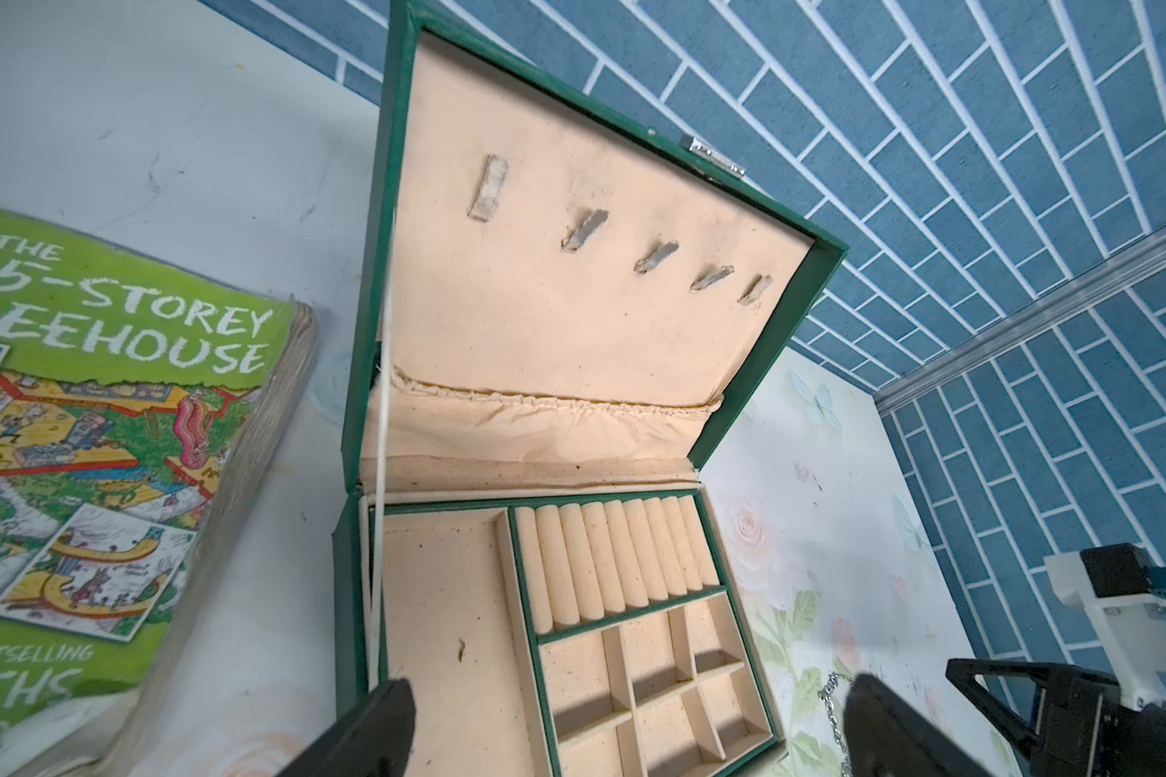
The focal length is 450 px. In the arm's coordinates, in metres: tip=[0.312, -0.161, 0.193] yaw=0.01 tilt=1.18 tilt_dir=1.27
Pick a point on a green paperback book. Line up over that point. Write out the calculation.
Green paperback book: pixel (154, 365)
Spot straight below the gripper: (400, 729)
Gap right in the picture ≈ -0.143 m
Gap up in the picture ≈ 0.121 m
Picture right, in the arm's axes = (cos(yaw), sin(yaw)) = (cos(0.01), sin(0.01)) = (1.000, 0.010)
Picture up, in the arm's axes = (-sin(yaw), cos(yaw)) = (-0.010, 1.000)
Move = gap right × picture right + gap up × picture up = -0.143 × (1.000, 0.010) + 0.121 × (-0.010, 1.000) = (-0.144, 0.120) m
Target = tip + move = (0.312, -0.161) + (-0.144, 0.120) = (0.168, -0.041) m
Length of the move = √((-0.144)² + 0.120²) = 0.187 m
Already lined up (within 0.02 m)? 0.187 ≥ 0.02, so no
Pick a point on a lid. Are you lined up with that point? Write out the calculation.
Lid: pixel (599, 274)
Spot straight below the gripper: (400, 729)
Gap right in the picture ≈ 0.006 m
Gap up in the picture ≈ 0.162 m
Picture right, in the arm's axes = (cos(yaw), sin(yaw)) = (cos(0.01), sin(0.01)) = (1.000, 0.010)
Picture up, in the arm's axes = (-sin(yaw), cos(yaw)) = (-0.010, 1.000)
Move = gap right × picture right + gap up × picture up = 0.006 × (1.000, 0.010) + 0.162 × (-0.010, 1.000) = (0.004, 0.162) m
Target = tip + move = (0.312, -0.161) + (0.004, 0.162) = (0.316, 0.001) m
Length of the move = √(0.004² + 0.162²) = 0.162 m
Lined up (within 0.02 m)? 0.162 ≥ 0.02, so no
